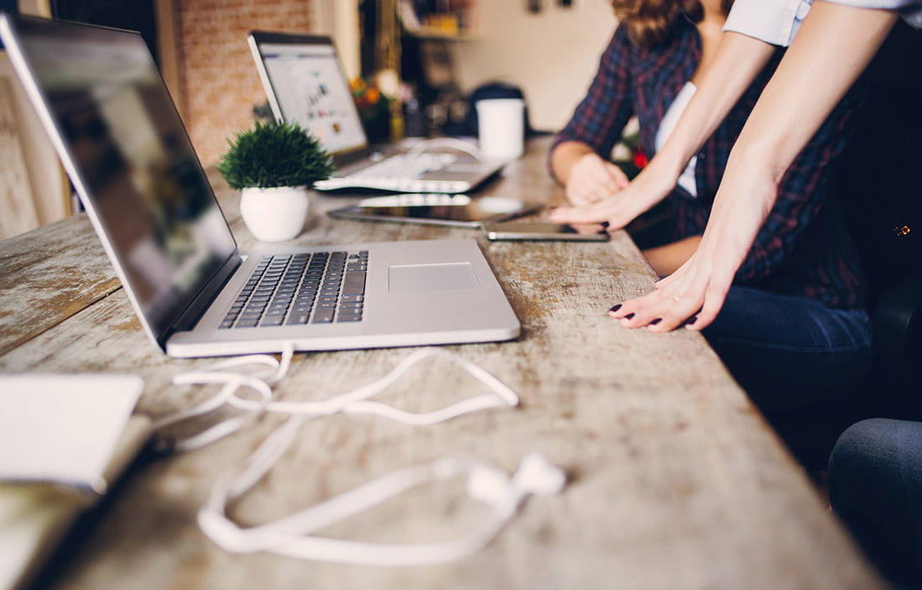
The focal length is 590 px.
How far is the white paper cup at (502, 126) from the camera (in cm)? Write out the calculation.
Edge pixels: (500, 98), (500, 160)
Physical size ≈ 18.5 cm
Apparent size = 160 - 98 = 62 px
Distance = focal length · physical size / apparent size = 590 · 18.5 / 62 = 176.0 cm
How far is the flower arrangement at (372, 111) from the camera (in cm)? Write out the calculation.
Edge pixels: (362, 78), (384, 142)
Physical size ≈ 23.0 cm
Apparent size = √((384 - 362)² + (142 - 78)²) = 68 px
Distance = focal length · physical size / apparent size = 590 · 23.0 / 68 = 199.6 cm
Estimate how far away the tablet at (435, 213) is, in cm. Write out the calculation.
Edge pixels: (344, 206), (531, 214)
Physical size ≈ 34.2 cm
Apparent size = √((531 - 344)² + (214 - 206)²) = 187 px
Distance = focal length · physical size / apparent size = 590 · 34.2 / 187 = 107.9 cm
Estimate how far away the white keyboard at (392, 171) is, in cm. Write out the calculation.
Edge pixels: (314, 184), (470, 184)
Physical size ≈ 32.3 cm
Apparent size = 470 - 314 = 156 px
Distance = focal length · physical size / apparent size = 590 · 32.3 / 156 = 122.2 cm
